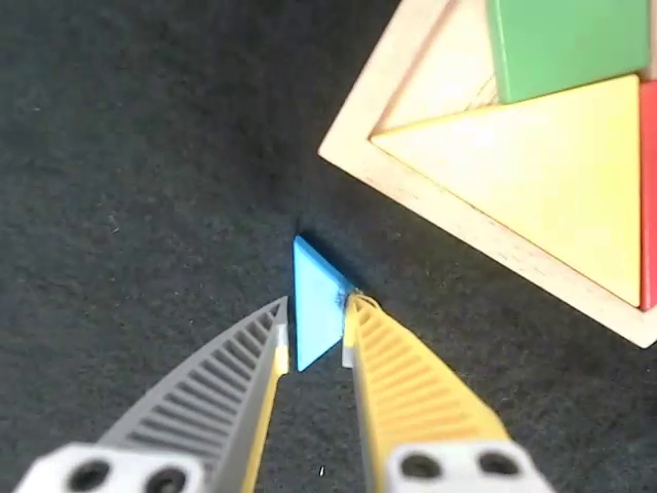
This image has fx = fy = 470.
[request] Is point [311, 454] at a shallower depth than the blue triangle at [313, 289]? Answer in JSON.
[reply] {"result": false}
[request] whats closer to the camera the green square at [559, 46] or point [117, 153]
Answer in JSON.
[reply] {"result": "green square at [559, 46]"}
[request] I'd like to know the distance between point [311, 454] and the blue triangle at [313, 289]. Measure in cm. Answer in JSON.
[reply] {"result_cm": 7.4}
